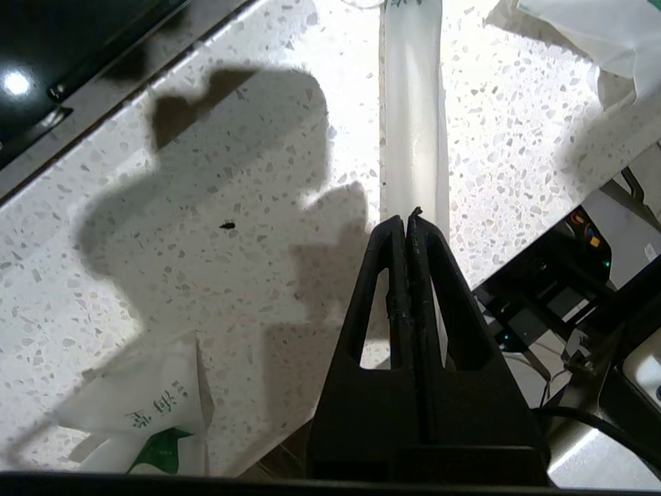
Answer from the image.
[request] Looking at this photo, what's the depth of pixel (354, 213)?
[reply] Approx. 20.4cm
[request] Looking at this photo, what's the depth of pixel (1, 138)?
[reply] Approx. 17.8cm
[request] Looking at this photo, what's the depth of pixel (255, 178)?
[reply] Approx. 19.7cm
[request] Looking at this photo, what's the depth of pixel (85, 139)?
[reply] Approx. 18.8cm
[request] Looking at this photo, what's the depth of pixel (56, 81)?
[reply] Approx. 17.9cm
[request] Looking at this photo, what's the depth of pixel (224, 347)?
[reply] Approx. 21.7cm
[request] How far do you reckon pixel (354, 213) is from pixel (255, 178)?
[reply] Approx. 4.6cm
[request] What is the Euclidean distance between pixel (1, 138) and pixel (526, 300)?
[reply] Approx. 92.8cm
